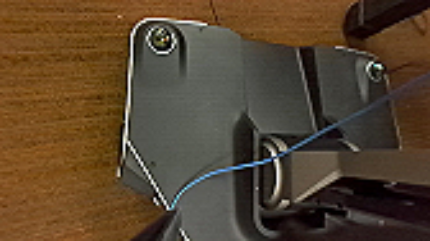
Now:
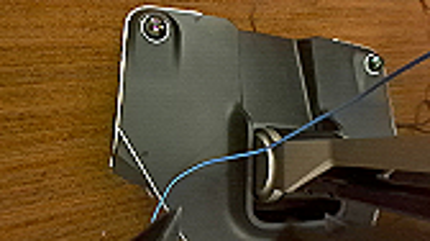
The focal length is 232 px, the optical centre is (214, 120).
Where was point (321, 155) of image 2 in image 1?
[329, 165]
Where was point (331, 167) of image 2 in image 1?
[339, 178]
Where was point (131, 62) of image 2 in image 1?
[139, 73]
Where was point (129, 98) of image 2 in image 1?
[136, 109]
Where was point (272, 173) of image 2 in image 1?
[280, 182]
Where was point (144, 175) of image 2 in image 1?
[152, 185]
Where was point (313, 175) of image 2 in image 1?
[321, 185]
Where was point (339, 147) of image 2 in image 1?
[346, 158]
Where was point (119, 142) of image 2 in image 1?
[126, 152]
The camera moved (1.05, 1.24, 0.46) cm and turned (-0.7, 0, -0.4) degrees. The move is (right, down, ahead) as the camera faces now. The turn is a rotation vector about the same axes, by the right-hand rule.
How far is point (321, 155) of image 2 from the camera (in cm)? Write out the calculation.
Match in image 1: (329, 165)
Lens distortion: small
Corrected for the turn = (329, 165) rotated by (0.7, 0, 0.4) degrees = (328, 163)
Disparity in y = 163 − 155 = 8 px, too small to triangulate
Depth ≈ 30.3 cm
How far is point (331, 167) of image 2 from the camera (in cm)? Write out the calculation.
Match in image 1: (339, 178)
Lens distortion: small
Corrected for the turn = (339, 178) rotated by (0.7, 0, 0.4) degrees = (338, 176)
Disparity in y = 176 − 167 = 9 px, too small to triangulate
Depth ≈ 29.7 cm
